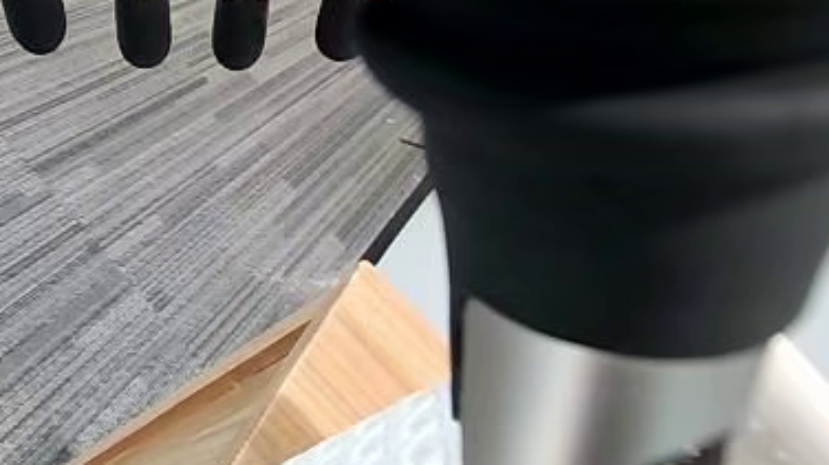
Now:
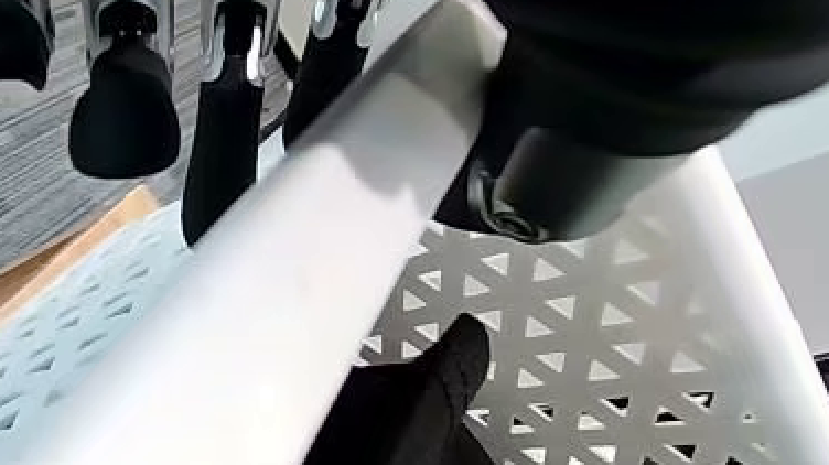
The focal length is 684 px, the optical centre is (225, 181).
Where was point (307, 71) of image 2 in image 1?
moved
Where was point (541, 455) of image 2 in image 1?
out of view
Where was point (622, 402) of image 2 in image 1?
out of view
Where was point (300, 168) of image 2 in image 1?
moved
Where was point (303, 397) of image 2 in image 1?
out of view
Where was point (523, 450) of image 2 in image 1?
out of view
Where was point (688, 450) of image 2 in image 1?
out of view
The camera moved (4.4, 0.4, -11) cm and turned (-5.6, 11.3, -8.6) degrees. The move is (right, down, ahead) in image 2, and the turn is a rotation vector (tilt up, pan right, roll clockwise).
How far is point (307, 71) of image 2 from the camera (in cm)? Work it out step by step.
Same point in image 1: it moved, so can't triangulate
Depth by eye ≈ 13.1 cm
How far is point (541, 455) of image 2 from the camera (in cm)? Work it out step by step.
Same point in image 1: out of view, so can't triangulate
Depth by eye ≈ 20.2 cm
